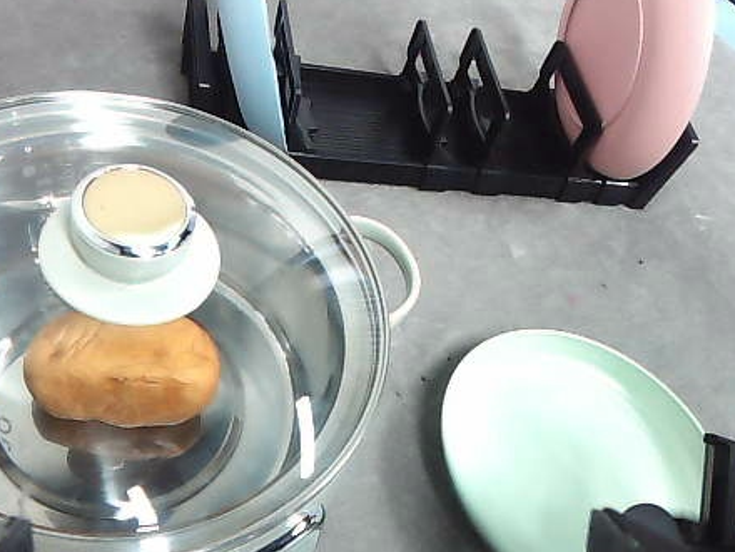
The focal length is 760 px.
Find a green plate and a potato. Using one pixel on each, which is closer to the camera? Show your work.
Green plate: at (562, 430), depth ≈ 52.7 cm
Potato: at (91, 368), depth ≈ 35.8 cm
Comparison: 35.8 < 52.7
Closer: potato
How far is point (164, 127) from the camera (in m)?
0.40
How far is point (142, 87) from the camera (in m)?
0.61
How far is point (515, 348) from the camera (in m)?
0.53
